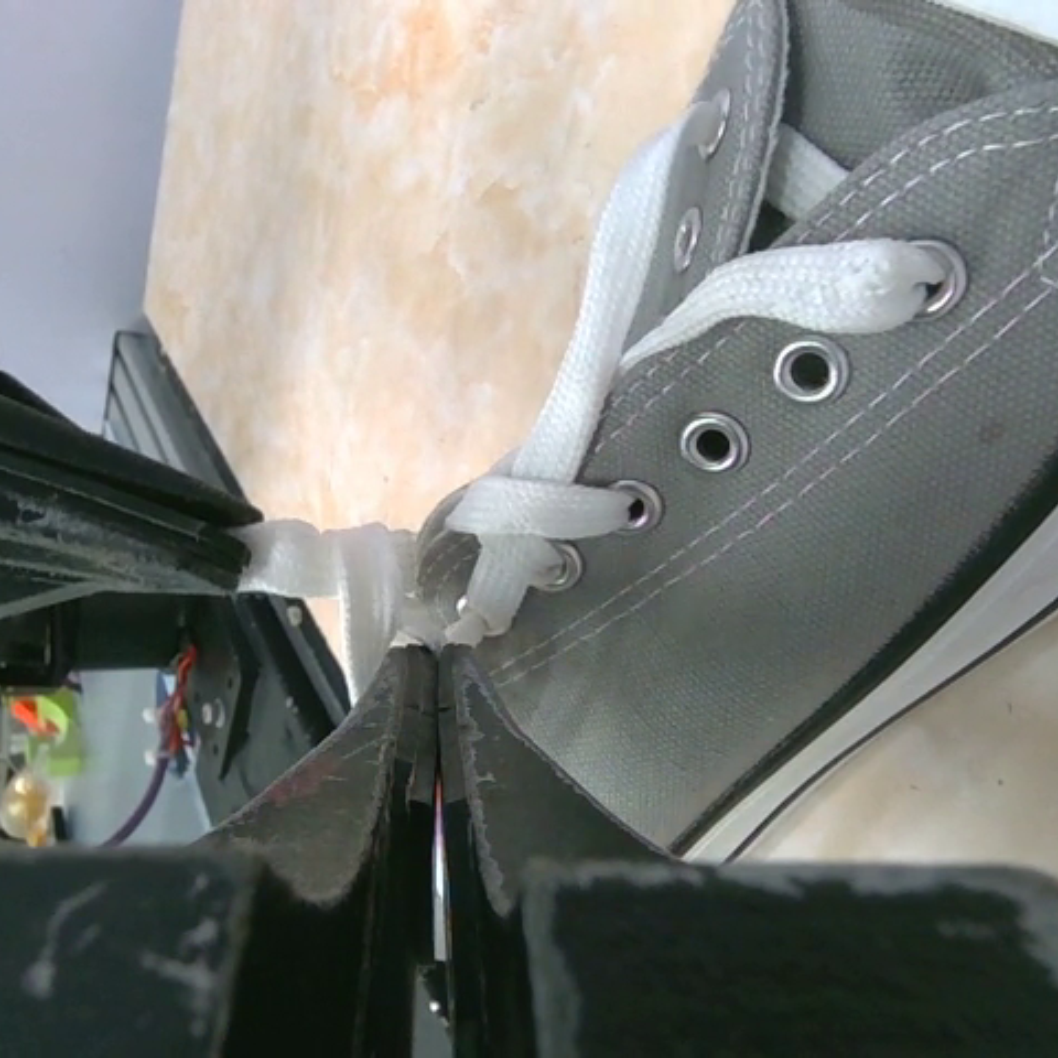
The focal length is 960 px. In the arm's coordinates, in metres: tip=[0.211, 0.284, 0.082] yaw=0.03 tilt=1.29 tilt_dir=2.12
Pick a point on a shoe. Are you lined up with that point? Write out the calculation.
Shoe: at (995, 241)
Going straight down, the gripper lands at: (549, 666)
Error right in the picture ≈ 0.075 m
Error up in the picture ≈ 0.048 m
Picture right, in the arm's axes = (cos(yaw), sin(yaw)) = (cos(0.03), sin(0.03)) = (1.000, 0.030)
Picture up, in the arm's axes = (-sin(yaw), cos(yaw)) = (-0.030, 1.000)
Move = error right × picture right + error up × picture up = 0.075 × (1.000, 0.030) + 0.048 × (-0.030, 1.000) = (0.074, 0.050) m
Target = tip + move = (0.211, 0.284) + (0.074, 0.050) = (0.285, 0.334) m
Distance to move = √(0.074² + 0.050²) = 0.089 m
Lined up (within 0.02 m)? 0.089 ≥ 0.02, so no
